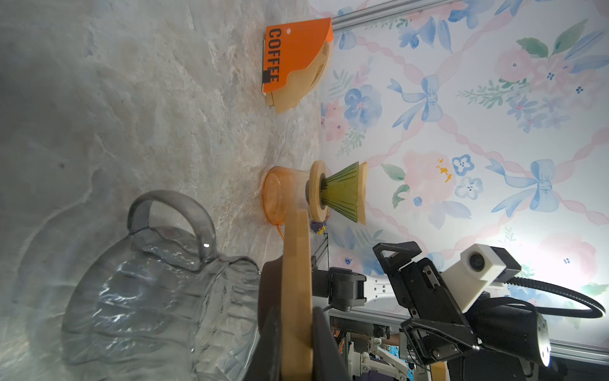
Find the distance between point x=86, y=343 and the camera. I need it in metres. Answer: 0.128 m
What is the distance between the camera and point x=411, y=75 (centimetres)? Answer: 73.2 cm
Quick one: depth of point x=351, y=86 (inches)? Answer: 31.4 in
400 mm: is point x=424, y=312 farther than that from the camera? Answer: no
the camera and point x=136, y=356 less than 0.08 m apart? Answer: no
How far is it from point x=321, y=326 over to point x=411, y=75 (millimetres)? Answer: 868 mm
